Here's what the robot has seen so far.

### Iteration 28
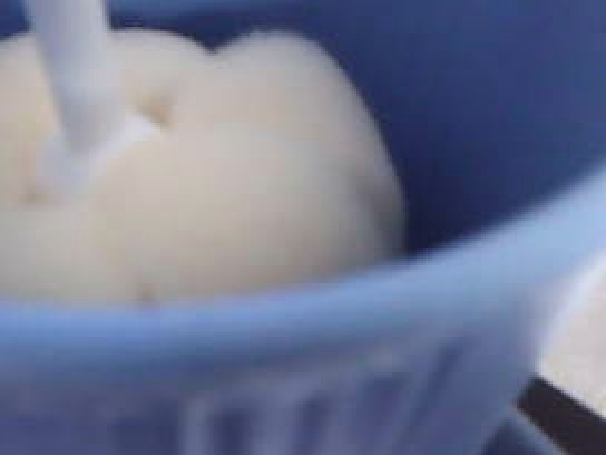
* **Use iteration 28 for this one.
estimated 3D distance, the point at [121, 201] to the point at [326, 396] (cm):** 3.9

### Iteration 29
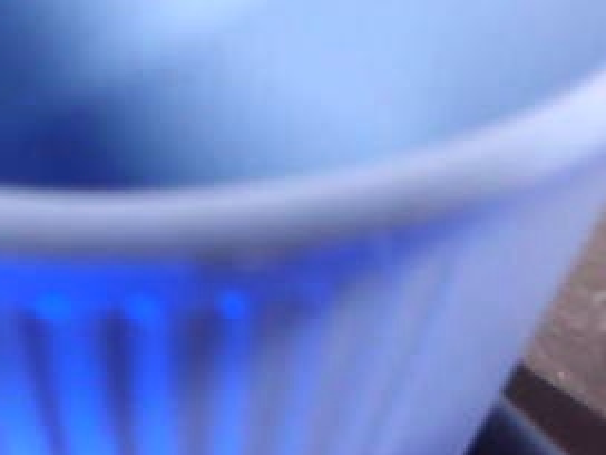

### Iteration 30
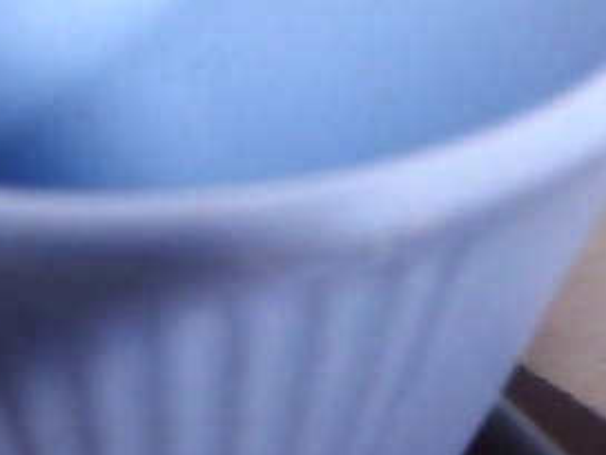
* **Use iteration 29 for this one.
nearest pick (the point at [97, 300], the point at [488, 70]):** point at [97, 300]
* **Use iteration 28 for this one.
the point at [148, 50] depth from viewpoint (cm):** 11.2
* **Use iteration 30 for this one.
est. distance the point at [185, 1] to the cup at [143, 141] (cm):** 2.1
